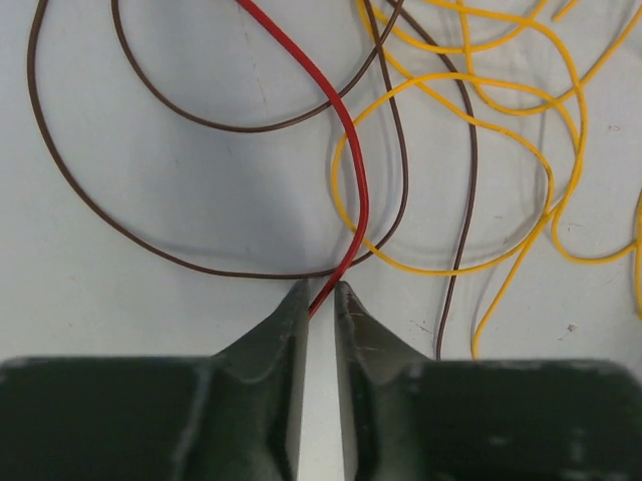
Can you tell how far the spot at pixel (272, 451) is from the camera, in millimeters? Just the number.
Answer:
65
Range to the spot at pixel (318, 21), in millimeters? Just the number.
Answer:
127
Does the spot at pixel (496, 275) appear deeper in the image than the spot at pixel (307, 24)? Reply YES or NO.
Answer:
YES
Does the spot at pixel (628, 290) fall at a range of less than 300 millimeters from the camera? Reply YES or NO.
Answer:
YES
